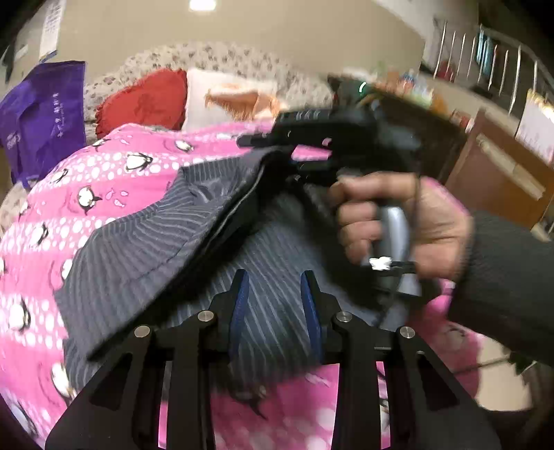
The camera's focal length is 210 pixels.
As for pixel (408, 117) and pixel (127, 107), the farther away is pixel (408, 117).
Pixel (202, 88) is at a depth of 66.6 cm.
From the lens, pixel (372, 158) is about 15.4 cm away.
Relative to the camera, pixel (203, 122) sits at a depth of 69.8 cm.
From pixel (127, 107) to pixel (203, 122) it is 32.7 cm.
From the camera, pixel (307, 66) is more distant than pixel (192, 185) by 78.4 cm.
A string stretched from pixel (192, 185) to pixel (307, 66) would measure 128.3 cm.
